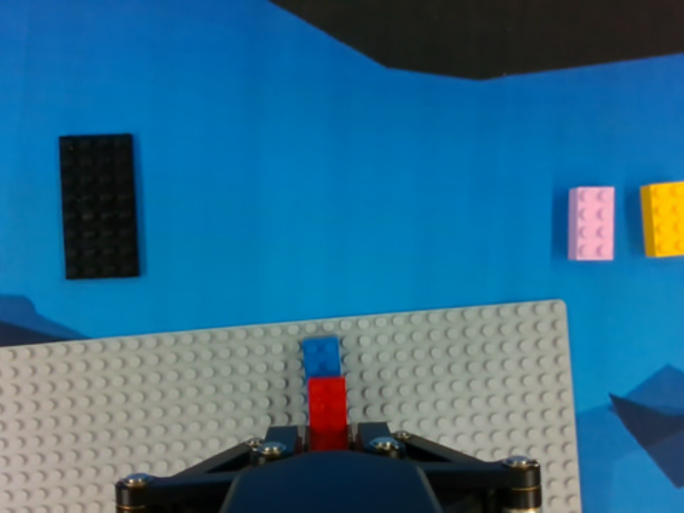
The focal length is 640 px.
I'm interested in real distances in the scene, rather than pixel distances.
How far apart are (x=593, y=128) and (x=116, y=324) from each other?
0.234 metres

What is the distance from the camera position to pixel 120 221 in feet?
0.944

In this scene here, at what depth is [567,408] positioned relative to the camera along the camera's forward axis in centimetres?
29.2

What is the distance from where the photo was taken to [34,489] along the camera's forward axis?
11.42 inches

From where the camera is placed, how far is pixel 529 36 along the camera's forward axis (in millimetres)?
294

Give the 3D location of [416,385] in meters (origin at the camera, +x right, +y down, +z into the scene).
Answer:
(0.034, 0.059, 0.292)

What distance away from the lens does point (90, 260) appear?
287 millimetres

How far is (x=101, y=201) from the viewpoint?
0.288 metres

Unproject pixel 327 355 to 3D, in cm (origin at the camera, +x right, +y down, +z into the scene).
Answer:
(-0.7, 4.4, 28.3)

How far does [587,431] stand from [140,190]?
9.11 inches

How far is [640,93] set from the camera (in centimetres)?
29.5

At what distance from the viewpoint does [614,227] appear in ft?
0.969

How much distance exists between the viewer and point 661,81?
0.969 ft

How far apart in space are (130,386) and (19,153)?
117 millimetres

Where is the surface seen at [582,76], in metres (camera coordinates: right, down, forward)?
(0.109, -0.081, 0.295)

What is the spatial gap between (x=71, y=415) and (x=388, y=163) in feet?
0.601

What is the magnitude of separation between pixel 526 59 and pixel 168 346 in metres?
0.208

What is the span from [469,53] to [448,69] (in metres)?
0.012
